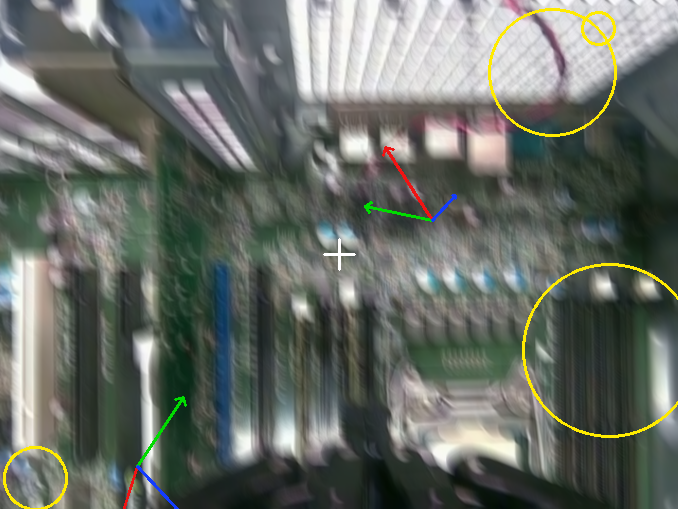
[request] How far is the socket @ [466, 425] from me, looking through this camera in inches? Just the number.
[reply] 7.7
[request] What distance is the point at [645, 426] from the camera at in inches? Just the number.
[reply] 7.9
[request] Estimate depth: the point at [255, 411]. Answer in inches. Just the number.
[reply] 7.7
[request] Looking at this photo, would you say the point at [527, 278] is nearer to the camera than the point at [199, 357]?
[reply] no
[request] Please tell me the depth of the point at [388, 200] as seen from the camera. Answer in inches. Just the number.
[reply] 7.8
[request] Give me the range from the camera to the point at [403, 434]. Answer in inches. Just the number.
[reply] 7.6
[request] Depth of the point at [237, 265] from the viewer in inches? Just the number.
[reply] 7.8
